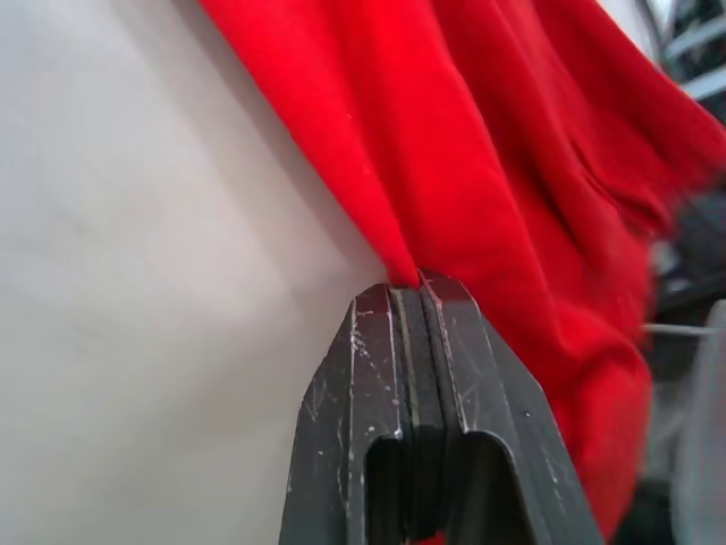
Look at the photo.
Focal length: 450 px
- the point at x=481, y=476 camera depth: 5.7 cm
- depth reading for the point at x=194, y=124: 8.3 cm
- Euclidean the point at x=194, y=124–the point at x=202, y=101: 0.5 cm
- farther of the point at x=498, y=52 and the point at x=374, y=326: the point at x=498, y=52
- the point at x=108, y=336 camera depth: 7.1 cm
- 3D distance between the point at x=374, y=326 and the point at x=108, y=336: 4.2 cm
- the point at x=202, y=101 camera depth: 8.5 cm
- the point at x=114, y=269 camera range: 7.2 cm
